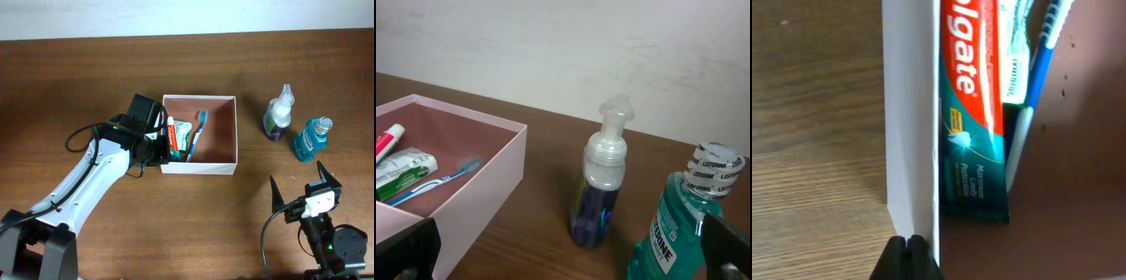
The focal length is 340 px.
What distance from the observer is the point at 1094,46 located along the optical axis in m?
0.193

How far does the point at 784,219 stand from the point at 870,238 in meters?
0.045

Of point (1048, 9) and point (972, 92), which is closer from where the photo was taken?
point (972, 92)

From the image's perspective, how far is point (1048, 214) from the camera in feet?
0.568

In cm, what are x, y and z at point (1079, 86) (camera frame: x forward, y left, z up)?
(19.5, -7.8, 3.0)

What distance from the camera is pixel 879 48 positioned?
163mm

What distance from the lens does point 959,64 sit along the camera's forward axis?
0.125 metres

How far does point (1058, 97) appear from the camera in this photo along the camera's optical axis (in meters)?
0.193

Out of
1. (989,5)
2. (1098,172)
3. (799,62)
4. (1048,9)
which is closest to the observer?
(989,5)

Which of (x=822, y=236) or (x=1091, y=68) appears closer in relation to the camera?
(x=822, y=236)

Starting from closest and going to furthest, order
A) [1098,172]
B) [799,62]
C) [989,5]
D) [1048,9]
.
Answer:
1. [989,5]
2. [799,62]
3. [1048,9]
4. [1098,172]

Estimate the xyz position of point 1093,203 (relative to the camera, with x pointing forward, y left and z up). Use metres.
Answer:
(0.188, -0.082, -0.034)

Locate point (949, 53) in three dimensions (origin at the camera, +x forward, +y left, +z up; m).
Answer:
(0.123, -0.004, 0.031)

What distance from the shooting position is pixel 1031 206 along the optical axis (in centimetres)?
18.2

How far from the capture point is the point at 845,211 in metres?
0.175

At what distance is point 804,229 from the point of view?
171 millimetres

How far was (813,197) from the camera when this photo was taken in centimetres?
16.9

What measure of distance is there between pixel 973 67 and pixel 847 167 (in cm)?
8.5

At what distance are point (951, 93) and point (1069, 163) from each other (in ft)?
0.349

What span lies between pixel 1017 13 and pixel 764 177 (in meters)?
0.140

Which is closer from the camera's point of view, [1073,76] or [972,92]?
[972,92]

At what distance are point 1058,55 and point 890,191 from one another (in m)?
0.116

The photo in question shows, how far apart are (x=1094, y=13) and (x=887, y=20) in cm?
11.4
